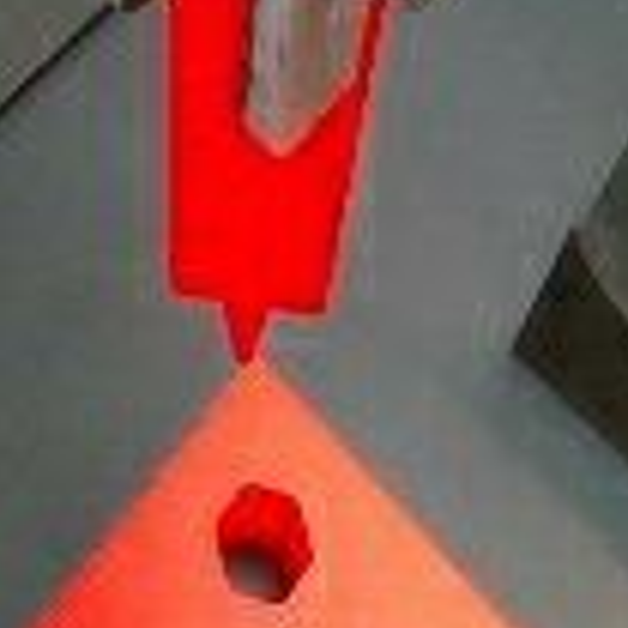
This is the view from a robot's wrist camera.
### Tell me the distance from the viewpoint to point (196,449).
36.0 cm.

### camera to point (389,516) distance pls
36.2 cm.

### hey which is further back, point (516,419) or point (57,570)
Point (516,419).

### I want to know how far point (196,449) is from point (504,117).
24.5 cm.

